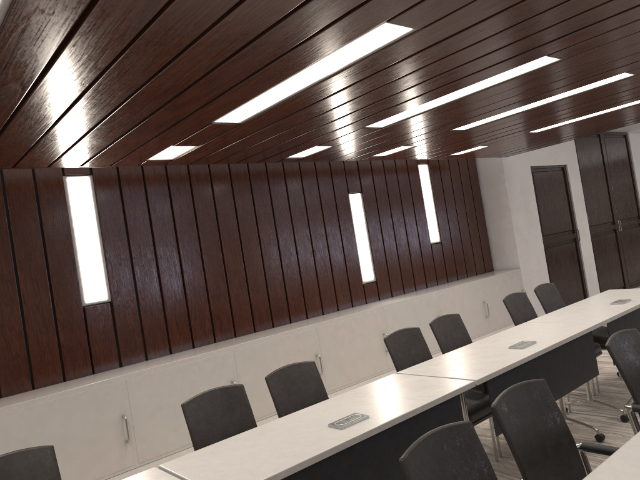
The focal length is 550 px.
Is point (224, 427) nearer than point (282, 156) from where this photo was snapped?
Yes

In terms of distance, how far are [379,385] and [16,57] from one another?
2342 mm

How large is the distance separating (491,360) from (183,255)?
2.91 metres

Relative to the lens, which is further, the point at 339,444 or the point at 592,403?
the point at 592,403

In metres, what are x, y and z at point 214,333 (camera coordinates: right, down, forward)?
(-0.98, 0.87, 5.14)

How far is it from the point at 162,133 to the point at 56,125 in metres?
0.67

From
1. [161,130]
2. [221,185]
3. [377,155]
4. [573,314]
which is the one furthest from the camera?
[377,155]

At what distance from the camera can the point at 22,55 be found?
6.68 feet

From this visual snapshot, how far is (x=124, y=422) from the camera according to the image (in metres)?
4.12

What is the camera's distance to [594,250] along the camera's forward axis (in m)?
9.36

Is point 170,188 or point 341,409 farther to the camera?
point 170,188

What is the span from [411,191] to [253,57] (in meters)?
4.94

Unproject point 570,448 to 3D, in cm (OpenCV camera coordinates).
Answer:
(99, 82, 219)

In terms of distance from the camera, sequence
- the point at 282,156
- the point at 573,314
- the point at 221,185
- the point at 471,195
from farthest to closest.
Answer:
the point at 471,195, the point at 221,185, the point at 282,156, the point at 573,314

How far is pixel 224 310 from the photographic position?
523 centimetres

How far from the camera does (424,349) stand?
4.00m

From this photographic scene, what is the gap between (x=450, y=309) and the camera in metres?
6.69

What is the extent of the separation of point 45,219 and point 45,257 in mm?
305

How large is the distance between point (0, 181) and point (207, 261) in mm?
1807

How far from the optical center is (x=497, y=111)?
4445 mm

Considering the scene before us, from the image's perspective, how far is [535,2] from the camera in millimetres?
2302

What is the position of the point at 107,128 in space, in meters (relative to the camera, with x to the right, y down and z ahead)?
(-1.21, -0.64, 3.16)

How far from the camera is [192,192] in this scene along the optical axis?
5170mm
